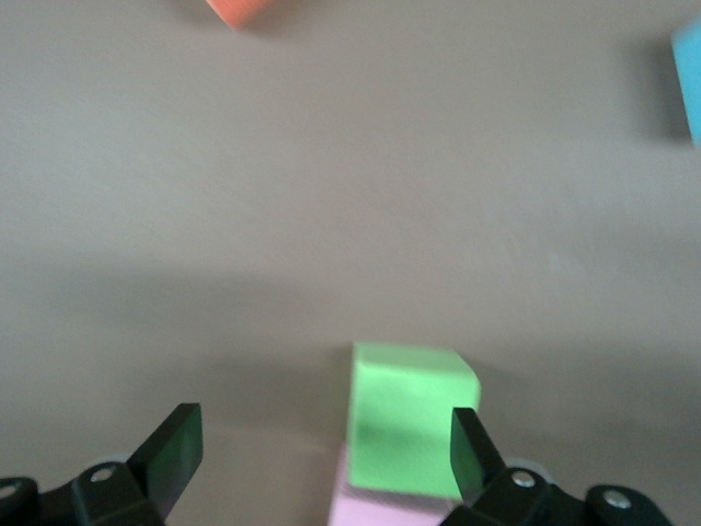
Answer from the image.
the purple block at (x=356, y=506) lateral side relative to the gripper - right
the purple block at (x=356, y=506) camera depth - 21.1 cm
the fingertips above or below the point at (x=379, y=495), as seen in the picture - above
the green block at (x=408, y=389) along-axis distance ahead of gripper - 3.3 cm
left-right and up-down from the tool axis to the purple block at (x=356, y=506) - 1.2 cm right; 6.1 cm down
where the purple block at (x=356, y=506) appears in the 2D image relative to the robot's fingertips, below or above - below
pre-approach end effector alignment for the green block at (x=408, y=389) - 3.5 cm right; 0.3 cm up
